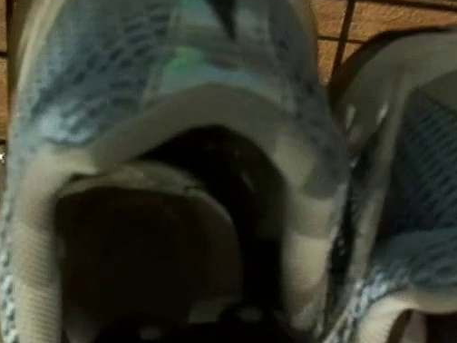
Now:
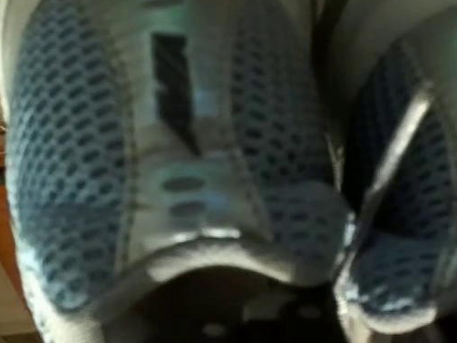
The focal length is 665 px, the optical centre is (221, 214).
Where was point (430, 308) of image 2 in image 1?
moved
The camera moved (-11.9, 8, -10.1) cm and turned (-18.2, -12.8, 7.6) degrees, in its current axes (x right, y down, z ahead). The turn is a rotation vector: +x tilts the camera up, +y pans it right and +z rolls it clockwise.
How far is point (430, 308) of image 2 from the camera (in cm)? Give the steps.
Same point in image 1: it moved, so can't triangulate
Estimated depth ≈ 12.4 cm
